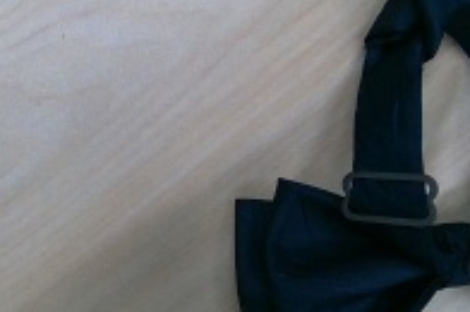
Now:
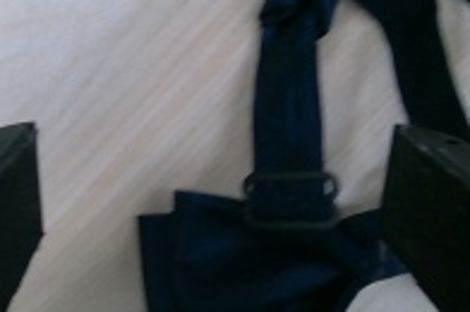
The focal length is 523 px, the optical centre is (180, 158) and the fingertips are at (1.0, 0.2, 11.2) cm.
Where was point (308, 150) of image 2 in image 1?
[410, 154]
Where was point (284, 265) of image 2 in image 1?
[371, 258]
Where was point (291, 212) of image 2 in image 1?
[388, 208]
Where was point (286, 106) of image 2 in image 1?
[391, 116]
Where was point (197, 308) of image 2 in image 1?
[286, 287]
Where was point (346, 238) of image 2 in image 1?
[433, 241]
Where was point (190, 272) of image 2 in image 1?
[282, 253]
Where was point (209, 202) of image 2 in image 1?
[310, 193]
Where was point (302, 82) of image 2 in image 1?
[408, 96]
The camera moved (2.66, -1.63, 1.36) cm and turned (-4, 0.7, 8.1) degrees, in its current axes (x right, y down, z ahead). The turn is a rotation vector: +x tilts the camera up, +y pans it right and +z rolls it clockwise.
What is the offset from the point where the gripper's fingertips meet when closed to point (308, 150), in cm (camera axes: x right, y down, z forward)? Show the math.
In image 1: (410, 154)
Lens distortion: small
Without the rotation = (410, 154) rotated by (4, -0.7, -8.1) degrees = (398, 86)
Shift in x = 398 - 308 = 90 px
Pixels from centre = 398 - 180 = 218 px
Depth = (focal length * move right - pixels from centre * move ahead) / shift = (523 * 2.66 - 218 * 1.36) / 90 = (1391.18 - 296.48) / 90 = 1094.7 / 90 = 12.2 cm
Right of the camera = (x - centre x) * depth / focal length = (308 - 180) * 12.2 / 523 = 3.0 cm
Down from the camera = (y - centre y) * depth / focal length = (150 - 158) * 12.2 / 523 = -0.2 cm
From the fingertips = (right, down, depth) - fingertips = (3.0, -0.2, 12.2) - (1.0, 0.2, 11.2) = (2.0, -0.4, 1.0) cm
Between the fingers? maybe
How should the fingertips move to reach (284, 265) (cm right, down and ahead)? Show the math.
In image 1: (371, 258)
Lens distortion: small
Without the rotation = (371, 258) rotated by (4, -0.7, -8.1) degrees = (372, 193)
Shift in x = 372 - 284 = 88 px
Pixels from centre = 372 - 180 = 192 px
Depth = (focal length * move right - pixels from centre * move ahead) / shift = (523 * 2.66 - 192 * 1.36) / 88 = (1391.18 - 261.12) / 88 = 1130.06 / 88 = 12.8 cm
Right of the camera = (x - centre x) * depth / focal length = (284 - 180) * 12.8 / 523 = 2.5 cm
Down from the camera = (y - centre y) * depth / focal length = (265 - 158) * 12.8 / 523 = 2.6 cm
From the fingertips = (right, down, depth) - fingertips = (2.5, 2.6, 12.8) - (1.0, 0.2, 11.2) = (1.5, 2.4, 1.6) cm
Between the fingers? no
